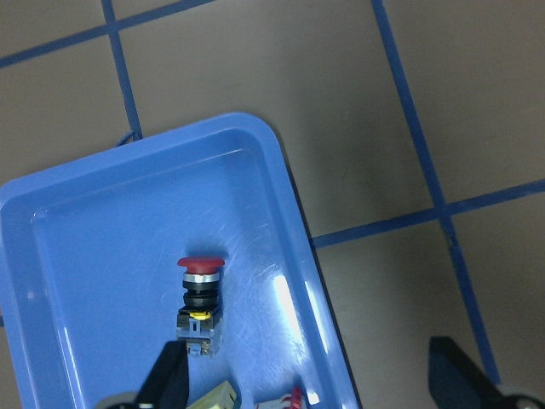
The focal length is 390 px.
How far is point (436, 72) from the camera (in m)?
0.339
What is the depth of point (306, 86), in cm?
34.7
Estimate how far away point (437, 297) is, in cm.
32.9
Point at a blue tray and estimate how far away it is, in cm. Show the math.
Position in the image: (99, 226)
Edges: (10, 345), (311, 254)
Apparent span = sqrt((311 - 10)**2 + (345 - 254)**2) = 314 px
Real span ~ 26.1 cm
Depth = focal length * real span / apparent span = 390 * 26.1 / 314 = 32.4 cm
